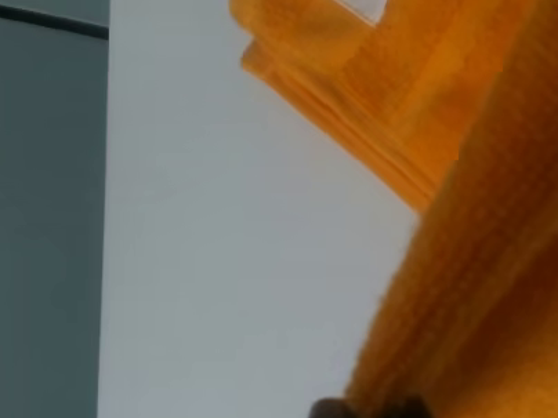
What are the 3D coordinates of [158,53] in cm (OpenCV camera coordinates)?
(-5.4, -7.0, 38.1)

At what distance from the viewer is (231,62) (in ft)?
1.129

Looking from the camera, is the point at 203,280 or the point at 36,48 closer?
the point at 203,280

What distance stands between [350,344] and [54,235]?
0.305 m

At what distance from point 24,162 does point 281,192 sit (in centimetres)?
31.1

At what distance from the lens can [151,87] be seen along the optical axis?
15.22 inches

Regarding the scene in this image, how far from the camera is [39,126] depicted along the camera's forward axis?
0.581 m

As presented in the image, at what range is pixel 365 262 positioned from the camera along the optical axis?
11.74 inches

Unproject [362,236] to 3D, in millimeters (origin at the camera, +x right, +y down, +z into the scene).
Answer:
(30, 10, 299)

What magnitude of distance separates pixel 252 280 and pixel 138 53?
0.421 feet

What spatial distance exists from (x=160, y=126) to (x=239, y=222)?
0.068 metres

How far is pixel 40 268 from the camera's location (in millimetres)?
551

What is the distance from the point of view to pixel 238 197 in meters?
0.342

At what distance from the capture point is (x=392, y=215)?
11.47 inches

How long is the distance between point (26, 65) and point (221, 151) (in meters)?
0.279

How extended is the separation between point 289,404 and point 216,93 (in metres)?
0.130

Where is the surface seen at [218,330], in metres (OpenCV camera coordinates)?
(-0.025, 0.051, 0.351)

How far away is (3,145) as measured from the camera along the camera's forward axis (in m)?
0.585

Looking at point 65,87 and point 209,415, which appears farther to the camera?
point 65,87

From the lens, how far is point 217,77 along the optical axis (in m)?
0.350

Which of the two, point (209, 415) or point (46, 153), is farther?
point (46, 153)
